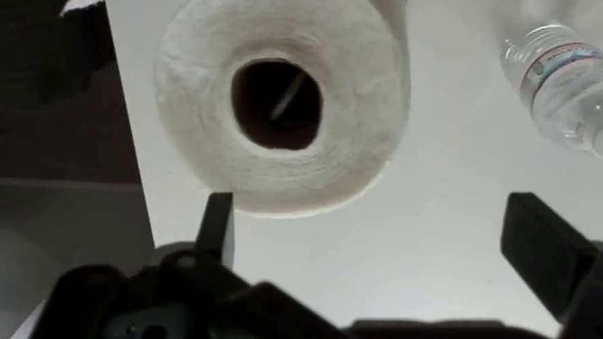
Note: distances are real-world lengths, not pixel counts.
distance from point <446, 144> to point <236, 191> is roughly 0.341 m
Between point <446, 144> and point <386, 11>, the one closer to the camera is point <386, 11>.
Point <390, 70> has a depth from the camera of 0.214 m.
Along the camera's viewing axis, point <236, 191> is 0.251 m out.
Along the camera's viewing axis, point <90, 68> is 1.037 m out.
The z-distance from the camera to point <72, 257> is 1.060 m.
